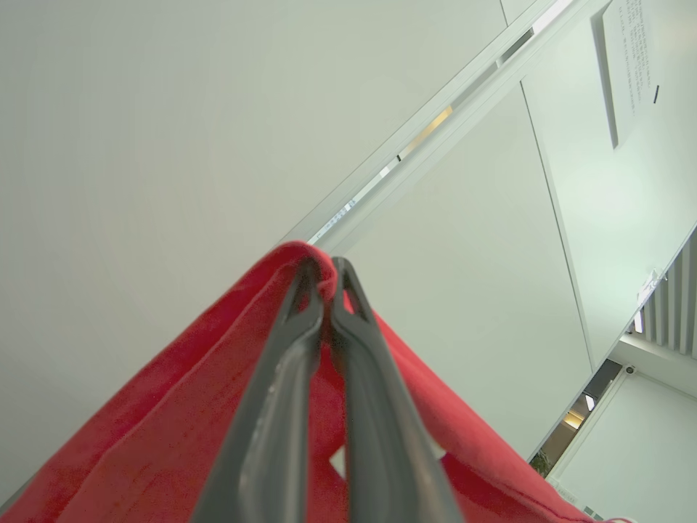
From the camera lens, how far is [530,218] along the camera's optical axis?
29.24 inches

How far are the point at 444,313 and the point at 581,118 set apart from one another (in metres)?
0.491

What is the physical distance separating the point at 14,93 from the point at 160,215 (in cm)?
15.3

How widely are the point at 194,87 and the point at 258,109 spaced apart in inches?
2.58

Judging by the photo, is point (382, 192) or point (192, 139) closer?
point (192, 139)

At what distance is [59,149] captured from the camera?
0.284 m

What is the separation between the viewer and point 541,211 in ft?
2.494

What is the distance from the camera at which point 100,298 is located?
13.26 inches

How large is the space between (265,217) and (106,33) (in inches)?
8.90

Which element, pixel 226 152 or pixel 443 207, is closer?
pixel 226 152

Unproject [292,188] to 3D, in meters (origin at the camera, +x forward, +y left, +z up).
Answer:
(0.411, 0.066, 0.086)

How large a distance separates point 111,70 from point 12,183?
0.431 ft

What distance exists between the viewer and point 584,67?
691 millimetres

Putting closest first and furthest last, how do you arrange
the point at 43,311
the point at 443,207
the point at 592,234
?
the point at 43,311 < the point at 443,207 < the point at 592,234

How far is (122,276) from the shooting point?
342 mm

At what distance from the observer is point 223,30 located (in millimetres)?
322

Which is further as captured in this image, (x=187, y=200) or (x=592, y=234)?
(x=592, y=234)

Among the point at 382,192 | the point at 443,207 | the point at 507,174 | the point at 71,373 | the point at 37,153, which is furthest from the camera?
the point at 507,174

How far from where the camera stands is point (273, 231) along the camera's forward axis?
16.39 inches

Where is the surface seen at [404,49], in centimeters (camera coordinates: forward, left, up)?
(42.9, -6.7, 25.8)

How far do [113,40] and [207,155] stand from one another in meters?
0.125

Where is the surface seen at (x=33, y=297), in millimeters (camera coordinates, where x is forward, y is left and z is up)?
(304, 299, -35)

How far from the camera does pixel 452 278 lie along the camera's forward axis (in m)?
0.632
